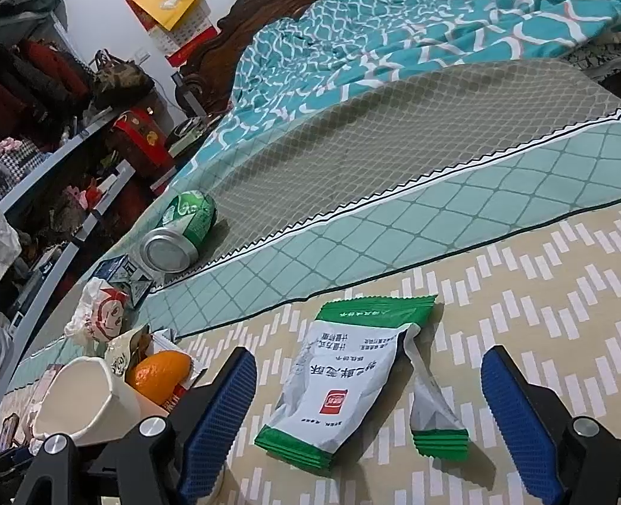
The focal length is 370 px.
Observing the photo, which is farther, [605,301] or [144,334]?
[144,334]

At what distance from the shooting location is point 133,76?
193.7cm

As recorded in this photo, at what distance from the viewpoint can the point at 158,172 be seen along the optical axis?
2.073 m

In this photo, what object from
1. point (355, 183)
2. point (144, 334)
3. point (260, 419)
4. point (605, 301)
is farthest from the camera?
point (355, 183)

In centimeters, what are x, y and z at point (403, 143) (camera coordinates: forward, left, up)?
(32.7, -8.5, 10.3)

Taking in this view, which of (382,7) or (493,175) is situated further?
(382,7)

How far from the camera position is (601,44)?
1.000 ft

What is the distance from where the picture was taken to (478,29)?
1.756ft

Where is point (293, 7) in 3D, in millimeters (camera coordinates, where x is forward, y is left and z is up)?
(1886, 162, 1490)

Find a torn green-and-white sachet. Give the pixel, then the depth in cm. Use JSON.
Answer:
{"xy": [348, 385], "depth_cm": 15.3}

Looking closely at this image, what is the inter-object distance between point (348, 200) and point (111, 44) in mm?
2606

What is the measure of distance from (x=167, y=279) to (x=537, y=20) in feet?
1.996

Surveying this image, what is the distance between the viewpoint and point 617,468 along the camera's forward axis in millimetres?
43

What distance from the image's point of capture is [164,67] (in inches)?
83.08

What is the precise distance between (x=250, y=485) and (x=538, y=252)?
0.592 ft

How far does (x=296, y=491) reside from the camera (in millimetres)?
134

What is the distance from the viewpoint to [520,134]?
23.5 cm

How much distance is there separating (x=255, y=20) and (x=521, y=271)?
7.713 ft
